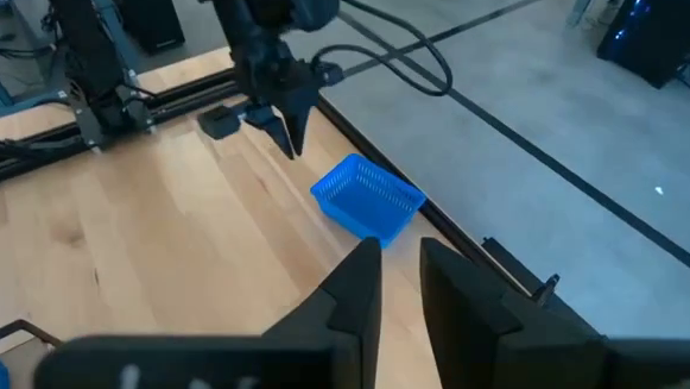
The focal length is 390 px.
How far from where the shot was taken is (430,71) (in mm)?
2480

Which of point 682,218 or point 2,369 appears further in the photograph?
point 682,218

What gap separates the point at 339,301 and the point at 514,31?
3248 mm

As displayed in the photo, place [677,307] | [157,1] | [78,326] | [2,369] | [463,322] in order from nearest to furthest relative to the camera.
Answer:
[463,322], [2,369], [78,326], [677,307], [157,1]

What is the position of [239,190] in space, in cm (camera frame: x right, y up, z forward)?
(-18.8, 0.6, 69.8)

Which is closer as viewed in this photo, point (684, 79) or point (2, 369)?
point (2, 369)

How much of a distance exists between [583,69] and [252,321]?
9.180ft

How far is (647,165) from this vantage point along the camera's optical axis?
6.473ft

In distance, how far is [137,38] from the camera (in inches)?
92.05

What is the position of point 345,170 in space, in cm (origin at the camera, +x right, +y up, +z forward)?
(0.0, 4.2, 68.0)

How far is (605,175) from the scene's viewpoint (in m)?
1.92

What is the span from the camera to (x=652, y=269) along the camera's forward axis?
1596mm

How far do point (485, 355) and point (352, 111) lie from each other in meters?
2.18

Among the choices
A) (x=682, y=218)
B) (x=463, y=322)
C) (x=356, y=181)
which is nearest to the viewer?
(x=463, y=322)

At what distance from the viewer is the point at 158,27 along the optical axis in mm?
2323

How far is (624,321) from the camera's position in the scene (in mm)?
1453

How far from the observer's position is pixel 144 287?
1.901 feet

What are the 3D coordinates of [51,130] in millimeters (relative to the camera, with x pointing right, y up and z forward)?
(-569, 124, 761)

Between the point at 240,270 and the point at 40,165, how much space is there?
0.45 meters

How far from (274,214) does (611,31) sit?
2.93 m

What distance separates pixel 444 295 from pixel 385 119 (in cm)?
212.1

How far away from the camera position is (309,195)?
0.70 meters

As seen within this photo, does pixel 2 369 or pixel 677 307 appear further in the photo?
pixel 677 307
